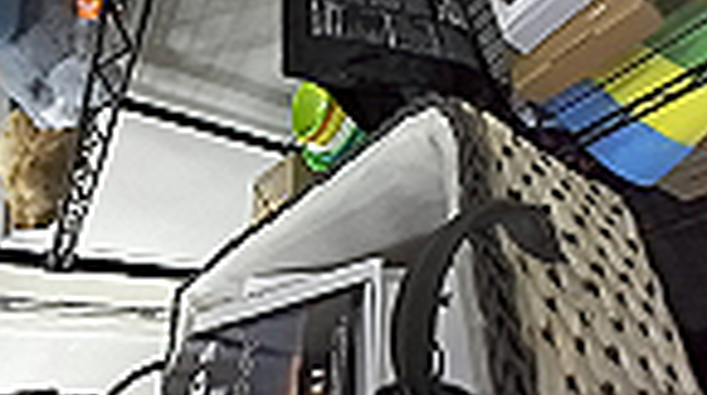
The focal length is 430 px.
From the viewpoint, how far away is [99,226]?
3.926 feet

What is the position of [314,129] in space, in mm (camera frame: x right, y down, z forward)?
(-61, -106, 662)

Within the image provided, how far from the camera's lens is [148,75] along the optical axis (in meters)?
0.789

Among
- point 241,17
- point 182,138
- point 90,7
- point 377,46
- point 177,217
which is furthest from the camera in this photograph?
point 177,217

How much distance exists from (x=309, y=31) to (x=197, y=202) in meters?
0.820

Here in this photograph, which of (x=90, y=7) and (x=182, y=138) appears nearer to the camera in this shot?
(x=90, y=7)

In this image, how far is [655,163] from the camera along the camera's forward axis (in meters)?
0.510

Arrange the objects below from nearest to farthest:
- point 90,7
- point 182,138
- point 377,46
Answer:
point 90,7, point 377,46, point 182,138

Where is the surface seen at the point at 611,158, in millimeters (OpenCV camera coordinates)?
(309, -47, 509)

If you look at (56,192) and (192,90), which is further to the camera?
(192,90)

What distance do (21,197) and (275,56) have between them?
18.88 inches

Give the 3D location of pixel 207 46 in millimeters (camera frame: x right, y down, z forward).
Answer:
(-263, -271, 761)

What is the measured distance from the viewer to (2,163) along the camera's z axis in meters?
0.489

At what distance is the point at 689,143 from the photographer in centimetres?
49.8

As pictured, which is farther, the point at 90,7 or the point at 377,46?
the point at 377,46

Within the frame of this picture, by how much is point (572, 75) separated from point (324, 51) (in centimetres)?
25.2

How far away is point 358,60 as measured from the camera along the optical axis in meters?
0.452

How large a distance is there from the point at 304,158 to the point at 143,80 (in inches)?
13.33

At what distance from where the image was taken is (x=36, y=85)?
0.400 metres

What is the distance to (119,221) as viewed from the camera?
1195mm

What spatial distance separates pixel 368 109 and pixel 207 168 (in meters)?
0.662

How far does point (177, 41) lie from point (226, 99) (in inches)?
6.55

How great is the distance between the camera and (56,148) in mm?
500
